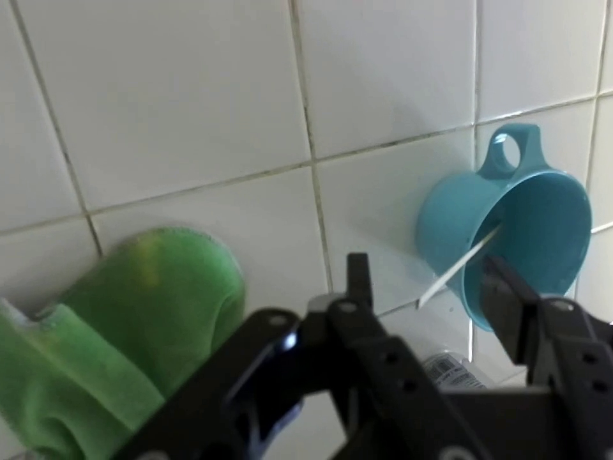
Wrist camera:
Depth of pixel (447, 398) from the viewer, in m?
Pixel (447, 398) has a depth from the camera of 0.089 m.
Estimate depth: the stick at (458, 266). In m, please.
The estimated depth of the stick at (458, 266) from the camera is 0.239 m.
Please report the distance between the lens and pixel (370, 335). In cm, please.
In camera coordinates, pixel (370, 335) has a depth of 10.5 cm.
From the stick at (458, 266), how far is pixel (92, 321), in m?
Taking depth into account, the stick at (458, 266) and pixel (92, 321) are 0.179 m apart.
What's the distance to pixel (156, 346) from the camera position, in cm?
Seen from the camera, pixel (156, 346) lies at a depth of 23.7 cm.
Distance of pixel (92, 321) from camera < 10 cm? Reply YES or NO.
NO.
